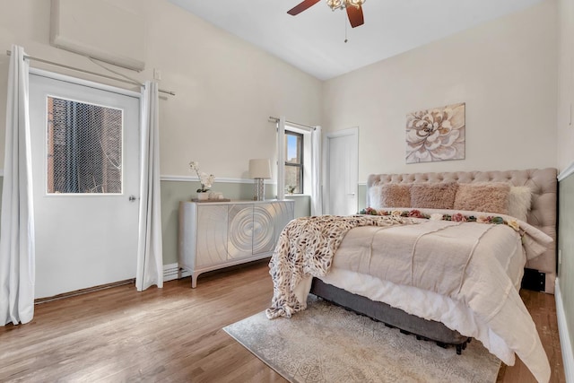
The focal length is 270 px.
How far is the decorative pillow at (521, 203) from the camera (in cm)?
279.5
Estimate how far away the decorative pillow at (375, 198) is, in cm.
390.2
